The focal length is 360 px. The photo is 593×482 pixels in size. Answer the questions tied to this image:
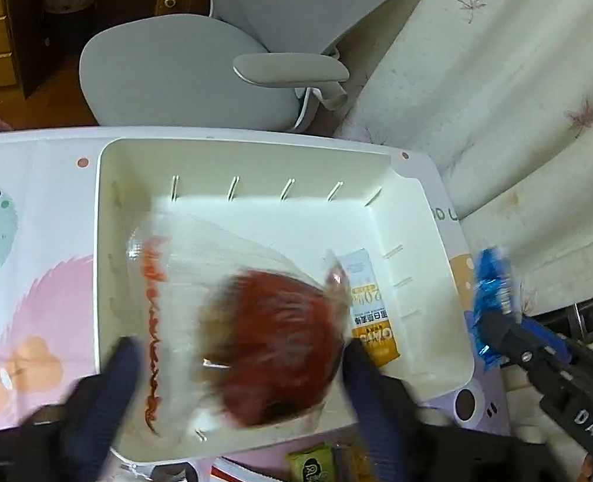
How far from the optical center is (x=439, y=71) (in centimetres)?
51.5

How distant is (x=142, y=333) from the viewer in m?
0.282

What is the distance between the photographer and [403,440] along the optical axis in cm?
7.8

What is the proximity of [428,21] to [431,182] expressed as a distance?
0.265 meters

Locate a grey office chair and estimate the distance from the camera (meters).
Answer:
(239, 30), 0.835 meters

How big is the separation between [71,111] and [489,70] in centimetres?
126.3

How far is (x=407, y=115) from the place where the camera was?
1.971ft

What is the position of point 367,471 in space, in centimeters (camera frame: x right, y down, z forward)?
(7.1, 19.9, 26.8)

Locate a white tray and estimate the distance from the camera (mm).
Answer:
(426, 231), 363 mm

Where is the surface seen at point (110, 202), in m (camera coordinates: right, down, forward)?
(-0.150, -0.032, 0.265)

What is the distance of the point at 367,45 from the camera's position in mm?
645

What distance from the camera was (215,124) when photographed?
26.47 inches

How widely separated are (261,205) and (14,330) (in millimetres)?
278

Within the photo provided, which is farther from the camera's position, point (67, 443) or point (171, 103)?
point (171, 103)

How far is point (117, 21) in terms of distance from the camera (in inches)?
45.97

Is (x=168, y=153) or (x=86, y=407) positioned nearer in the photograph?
(x=86, y=407)

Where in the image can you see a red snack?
(268, 341)

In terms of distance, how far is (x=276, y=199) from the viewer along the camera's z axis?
395 millimetres

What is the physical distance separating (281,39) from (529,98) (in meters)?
0.527

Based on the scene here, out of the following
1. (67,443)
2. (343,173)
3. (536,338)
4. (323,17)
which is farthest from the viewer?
(323,17)
